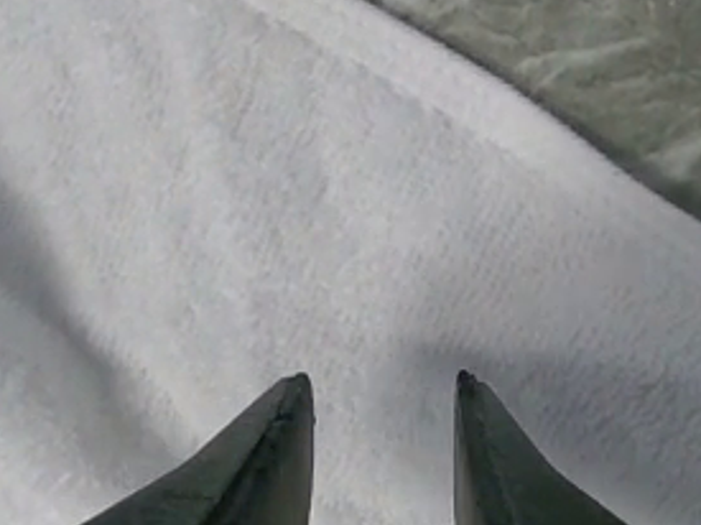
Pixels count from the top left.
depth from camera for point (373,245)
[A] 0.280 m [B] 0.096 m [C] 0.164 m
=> C
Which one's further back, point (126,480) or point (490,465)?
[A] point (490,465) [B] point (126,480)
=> B
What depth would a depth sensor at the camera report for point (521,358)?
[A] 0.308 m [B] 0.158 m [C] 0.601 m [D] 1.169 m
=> B
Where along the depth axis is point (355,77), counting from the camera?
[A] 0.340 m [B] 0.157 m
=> B
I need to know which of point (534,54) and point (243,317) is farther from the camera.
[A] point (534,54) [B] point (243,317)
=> B
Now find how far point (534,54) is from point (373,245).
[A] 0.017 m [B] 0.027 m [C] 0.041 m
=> C
